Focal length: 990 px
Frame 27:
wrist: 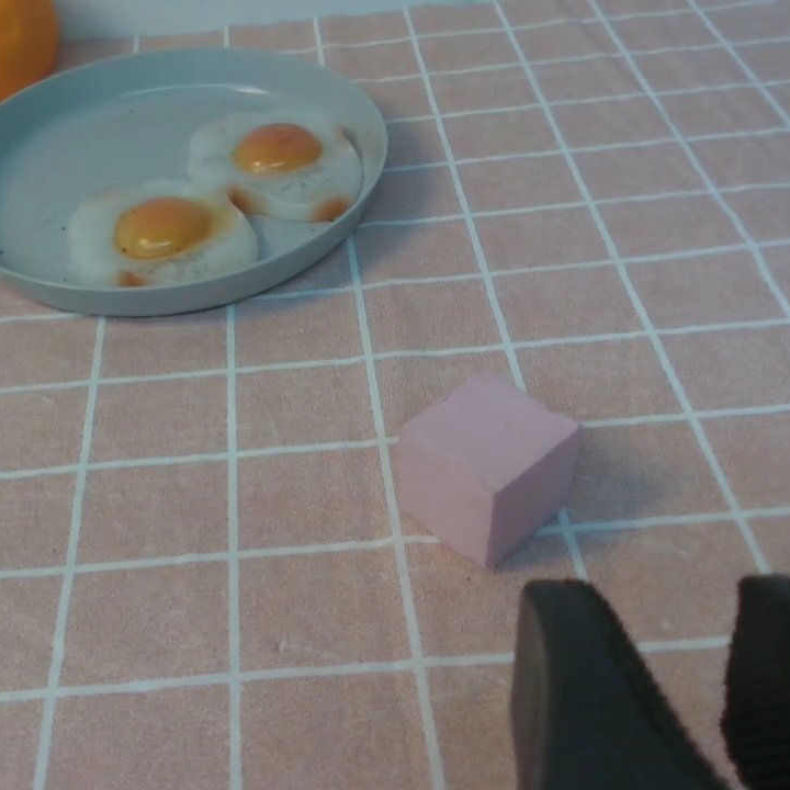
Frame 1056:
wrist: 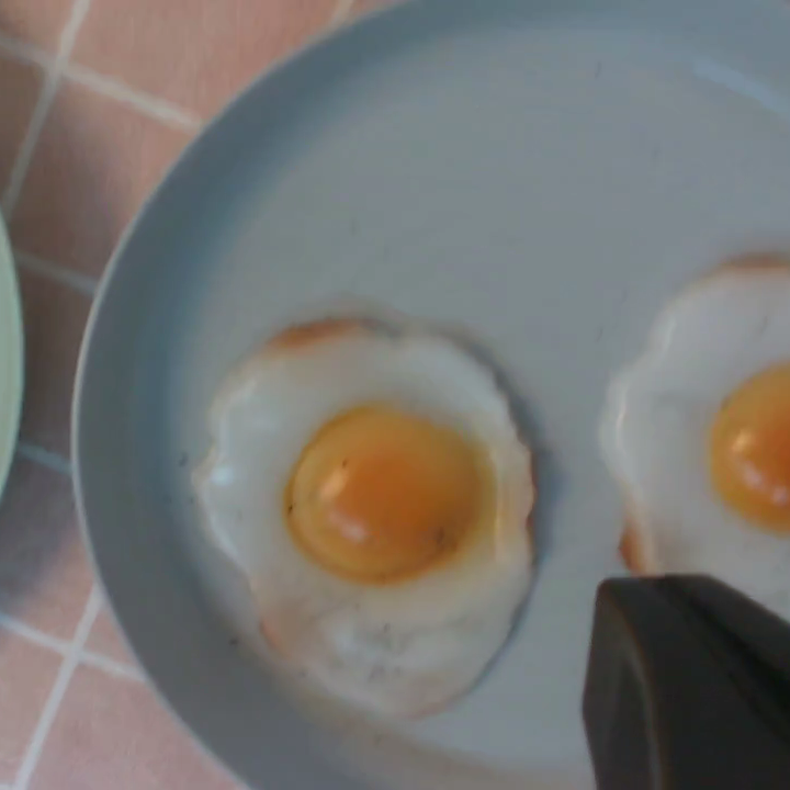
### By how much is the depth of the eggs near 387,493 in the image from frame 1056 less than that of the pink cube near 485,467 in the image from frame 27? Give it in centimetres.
4.5

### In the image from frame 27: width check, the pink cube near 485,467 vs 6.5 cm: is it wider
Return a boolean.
False

